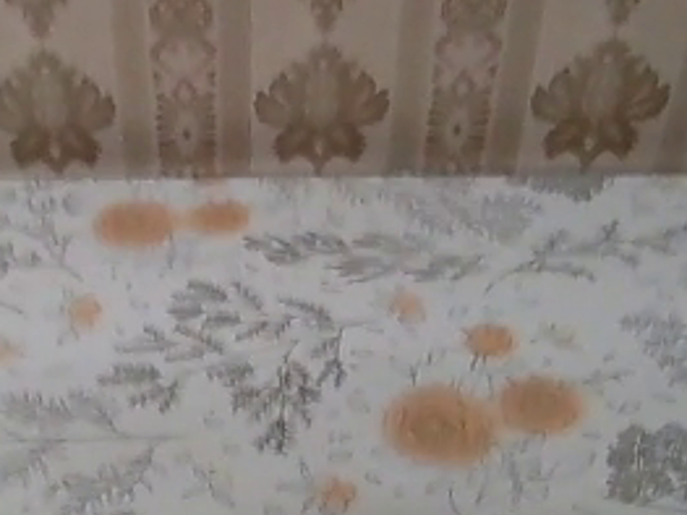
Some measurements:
What margin of depth does point 513,92 have over point 249,469, in cm? A rough figure will do. Spell it out. seventeen centimetres
What's the z-distance of point 630,155 from the camera, in cm? A rough figure will do. Spell it out. fifty-seven centimetres
What distance is point 233,443 from the camera at, in cm? A rough figure will do. Spell it out. thirty-eight centimetres
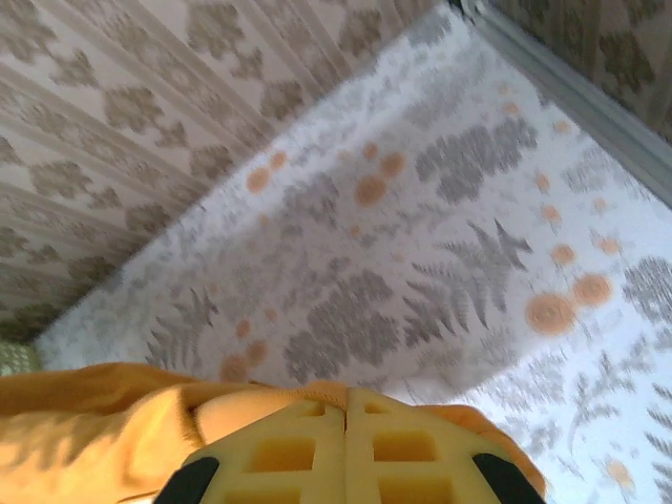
What margin of depth does point 79,345 have over point 369,83, in cm? A rough figure will do. Spell it out. twelve centimetres
What's the z-distance of point 100,84 from the camera, in cm? A rough figure will do. Spell it out. forty-six centimetres
What distance is point 255,116 from the camera at, in cm? A rough figure will do. Spell it out. fifty-eight centimetres
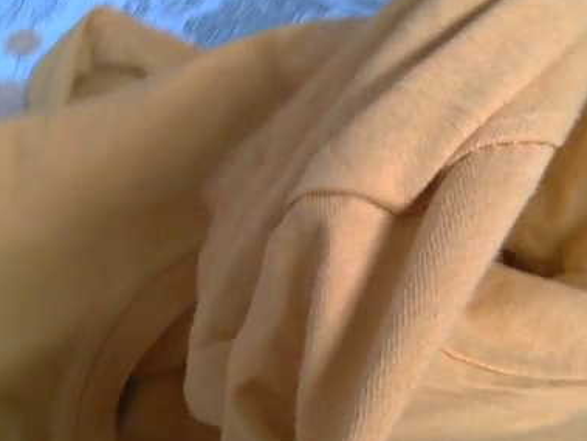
What's the z-distance of point 504,130 from the camera, in cm? A rough figure will do. Spell it out. eight centimetres
What distance is point 82,31 from the camera at, in cm? A rough figure will do. Spell it out. thirty-four centimetres
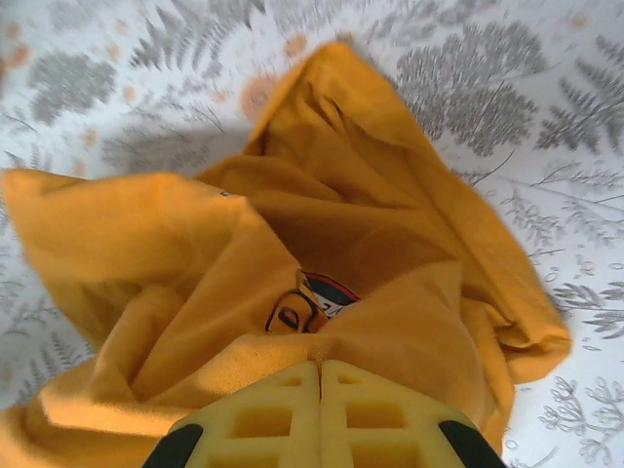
What's the z-distance of point 609,193 from the camera, in cm? A rough figure will do. Spell it out. twenty-five centimetres
What distance is point 158,272 from the camera at, in cm? A rough figure will do. Spell it out. twenty-seven centimetres
